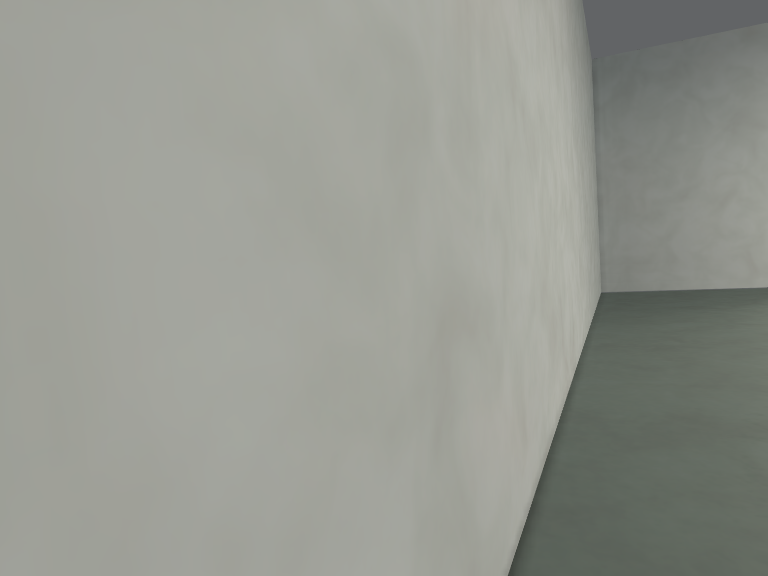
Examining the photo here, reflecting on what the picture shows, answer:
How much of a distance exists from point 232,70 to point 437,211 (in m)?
0.455

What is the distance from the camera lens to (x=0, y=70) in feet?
0.758

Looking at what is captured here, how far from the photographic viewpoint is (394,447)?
1.993ft

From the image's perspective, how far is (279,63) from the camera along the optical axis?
0.425 m

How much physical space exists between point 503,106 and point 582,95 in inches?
147.05

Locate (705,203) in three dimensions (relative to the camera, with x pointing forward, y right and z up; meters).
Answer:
(6.339, 4.011, 1.054)

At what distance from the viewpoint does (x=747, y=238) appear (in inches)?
243.73

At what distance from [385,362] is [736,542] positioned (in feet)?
3.766

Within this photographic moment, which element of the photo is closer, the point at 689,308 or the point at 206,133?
the point at 206,133

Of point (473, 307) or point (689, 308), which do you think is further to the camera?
point (689, 308)

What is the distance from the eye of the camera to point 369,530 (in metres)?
0.542

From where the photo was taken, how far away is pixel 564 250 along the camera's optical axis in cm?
254.9

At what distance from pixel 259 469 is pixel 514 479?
1.004 metres

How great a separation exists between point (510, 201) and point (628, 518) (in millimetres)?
886

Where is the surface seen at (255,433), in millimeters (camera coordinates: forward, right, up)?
(381, -96, -109)

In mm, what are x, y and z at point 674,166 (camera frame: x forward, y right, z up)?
(6442, 3683, 1540)

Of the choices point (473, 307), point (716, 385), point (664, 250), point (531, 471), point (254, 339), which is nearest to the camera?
point (254, 339)

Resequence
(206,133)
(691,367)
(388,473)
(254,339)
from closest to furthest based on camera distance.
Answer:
(206,133) < (254,339) < (388,473) < (691,367)

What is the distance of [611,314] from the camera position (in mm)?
4872

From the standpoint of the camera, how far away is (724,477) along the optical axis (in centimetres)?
151.6

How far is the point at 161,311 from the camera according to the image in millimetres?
307

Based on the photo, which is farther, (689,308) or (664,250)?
(664,250)

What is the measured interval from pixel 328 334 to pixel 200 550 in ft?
0.682
